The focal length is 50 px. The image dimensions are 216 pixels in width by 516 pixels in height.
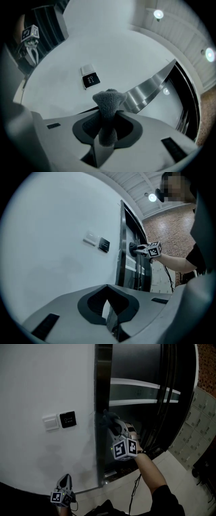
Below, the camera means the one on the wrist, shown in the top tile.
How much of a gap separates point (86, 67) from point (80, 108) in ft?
0.821

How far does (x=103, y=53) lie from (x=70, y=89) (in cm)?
39.2

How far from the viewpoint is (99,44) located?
0.506 m

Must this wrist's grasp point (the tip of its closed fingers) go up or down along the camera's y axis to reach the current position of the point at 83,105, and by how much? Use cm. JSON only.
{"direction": "down", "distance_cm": 5.1}

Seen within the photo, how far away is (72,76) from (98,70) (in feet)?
0.581

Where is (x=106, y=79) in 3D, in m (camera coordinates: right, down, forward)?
(-0.006, -0.022, 0.282)

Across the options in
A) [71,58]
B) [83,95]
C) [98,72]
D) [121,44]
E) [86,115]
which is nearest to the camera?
[86,115]

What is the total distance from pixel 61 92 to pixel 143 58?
0.711 m

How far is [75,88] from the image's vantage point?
0.252 meters

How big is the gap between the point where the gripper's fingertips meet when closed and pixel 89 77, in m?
0.222

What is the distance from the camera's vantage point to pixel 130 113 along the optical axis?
7.5 cm

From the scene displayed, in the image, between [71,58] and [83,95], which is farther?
[71,58]

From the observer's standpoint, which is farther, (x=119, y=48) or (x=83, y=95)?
(x=119, y=48)

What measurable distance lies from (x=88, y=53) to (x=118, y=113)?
0.528 m

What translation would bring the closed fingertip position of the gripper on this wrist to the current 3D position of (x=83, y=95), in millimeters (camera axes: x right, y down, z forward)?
(-112, 10, 126)

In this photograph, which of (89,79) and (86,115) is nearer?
(86,115)

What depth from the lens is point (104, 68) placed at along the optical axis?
32.4cm

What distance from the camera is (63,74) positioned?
0.993 ft

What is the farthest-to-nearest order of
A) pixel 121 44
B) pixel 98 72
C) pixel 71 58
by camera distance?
pixel 121 44 > pixel 71 58 > pixel 98 72

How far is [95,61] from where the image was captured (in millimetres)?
358

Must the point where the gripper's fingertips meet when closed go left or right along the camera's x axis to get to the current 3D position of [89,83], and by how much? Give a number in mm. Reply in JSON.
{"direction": "left", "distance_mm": 92}

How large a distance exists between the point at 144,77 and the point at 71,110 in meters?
0.453

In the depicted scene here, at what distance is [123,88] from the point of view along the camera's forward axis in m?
0.255

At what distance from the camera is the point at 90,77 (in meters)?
0.284

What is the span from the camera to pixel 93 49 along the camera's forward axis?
1.509ft

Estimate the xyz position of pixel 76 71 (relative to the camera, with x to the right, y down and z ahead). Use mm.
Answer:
(-215, -83, 314)

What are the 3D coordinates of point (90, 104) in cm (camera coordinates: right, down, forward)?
(-8.0, 9.7, 21.3)
